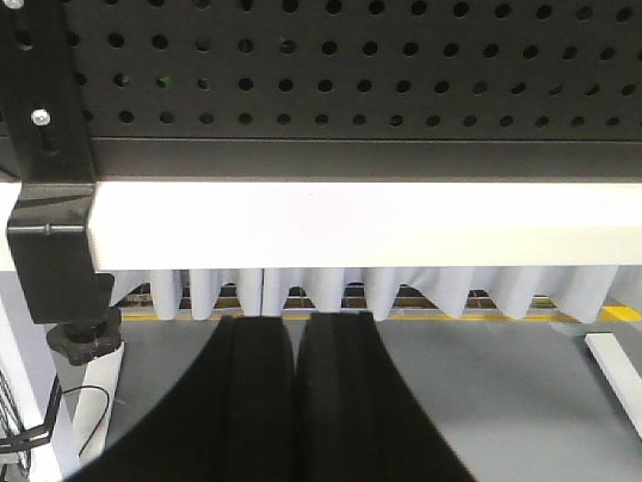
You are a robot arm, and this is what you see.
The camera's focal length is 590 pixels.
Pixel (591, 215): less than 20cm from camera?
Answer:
No
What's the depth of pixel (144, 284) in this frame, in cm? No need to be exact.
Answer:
133
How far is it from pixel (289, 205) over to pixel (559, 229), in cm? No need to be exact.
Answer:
12
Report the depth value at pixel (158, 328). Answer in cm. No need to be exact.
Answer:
129
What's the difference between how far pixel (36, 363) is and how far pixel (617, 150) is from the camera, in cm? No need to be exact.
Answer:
46
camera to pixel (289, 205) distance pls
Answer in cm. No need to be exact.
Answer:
26
